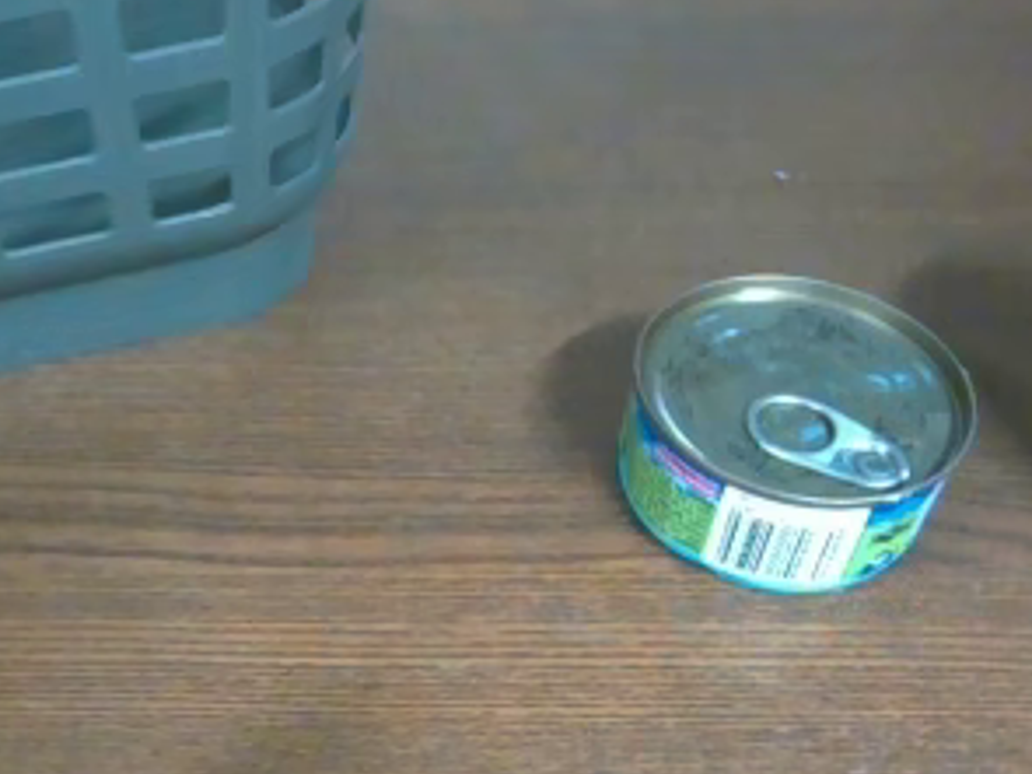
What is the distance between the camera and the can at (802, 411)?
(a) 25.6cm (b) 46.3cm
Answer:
(a)
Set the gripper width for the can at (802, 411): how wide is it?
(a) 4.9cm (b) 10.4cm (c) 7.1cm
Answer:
(c)
